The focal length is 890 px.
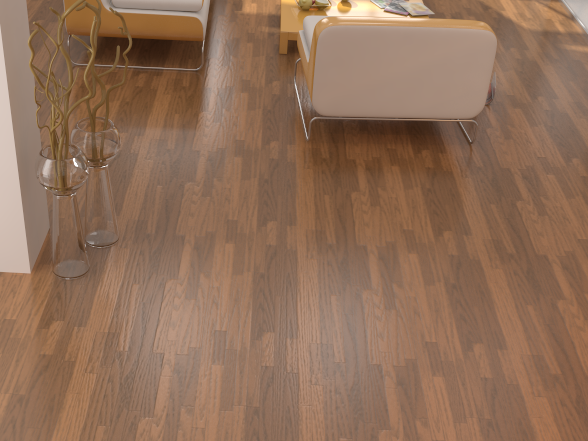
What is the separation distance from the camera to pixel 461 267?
12.5 feet

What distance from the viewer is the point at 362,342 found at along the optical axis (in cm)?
335

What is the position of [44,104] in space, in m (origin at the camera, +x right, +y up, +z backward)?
(-1.38, 0.64, -4.91)

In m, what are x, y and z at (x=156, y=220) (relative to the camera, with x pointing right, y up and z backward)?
(-0.62, 0.00, -3.98)

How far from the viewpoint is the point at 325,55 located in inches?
175

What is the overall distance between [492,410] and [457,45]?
81.7 inches

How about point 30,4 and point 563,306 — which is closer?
point 563,306

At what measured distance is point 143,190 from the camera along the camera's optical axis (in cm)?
419

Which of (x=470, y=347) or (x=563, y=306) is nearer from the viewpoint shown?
(x=470, y=347)

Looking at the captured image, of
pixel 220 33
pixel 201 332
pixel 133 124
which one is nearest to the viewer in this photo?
pixel 201 332

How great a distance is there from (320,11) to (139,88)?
1529 mm

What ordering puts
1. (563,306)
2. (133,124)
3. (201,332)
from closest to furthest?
(201,332)
(563,306)
(133,124)

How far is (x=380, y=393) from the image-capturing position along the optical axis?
3112mm

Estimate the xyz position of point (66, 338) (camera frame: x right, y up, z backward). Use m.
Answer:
(-0.84, -0.44, -3.24)

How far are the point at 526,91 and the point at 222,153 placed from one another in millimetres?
2072

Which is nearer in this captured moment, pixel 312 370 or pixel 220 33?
pixel 312 370

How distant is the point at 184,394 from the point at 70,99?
2.49 m

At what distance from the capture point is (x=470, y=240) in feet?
13.2

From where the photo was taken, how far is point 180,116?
16.1ft

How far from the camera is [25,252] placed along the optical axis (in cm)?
352

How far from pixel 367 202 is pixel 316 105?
652 millimetres

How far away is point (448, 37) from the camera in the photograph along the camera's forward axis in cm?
445

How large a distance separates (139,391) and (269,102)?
248 cm
